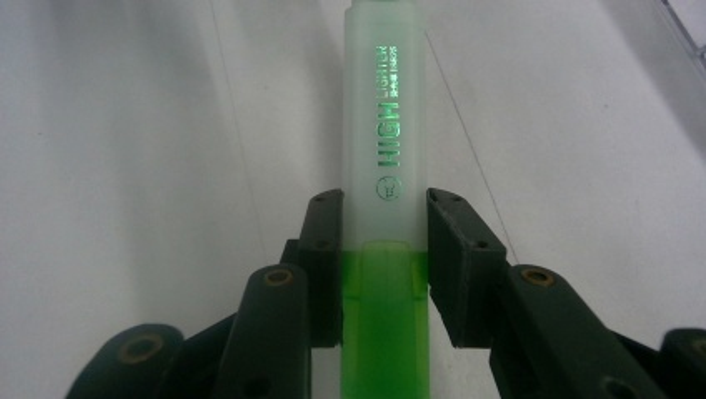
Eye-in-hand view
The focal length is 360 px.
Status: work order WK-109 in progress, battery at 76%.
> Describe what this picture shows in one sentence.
A black two-jaw gripper is holding a highlighter with a whitish body and a green cap above a pale surface.
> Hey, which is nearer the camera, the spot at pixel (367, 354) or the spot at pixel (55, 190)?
The spot at pixel (367, 354).
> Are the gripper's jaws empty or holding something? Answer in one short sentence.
The jaws are holding something.
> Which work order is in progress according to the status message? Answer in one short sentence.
The work order in progress is WK-109.
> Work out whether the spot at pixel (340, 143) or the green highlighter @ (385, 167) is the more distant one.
The spot at pixel (340, 143).
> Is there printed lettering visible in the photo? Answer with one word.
Yes
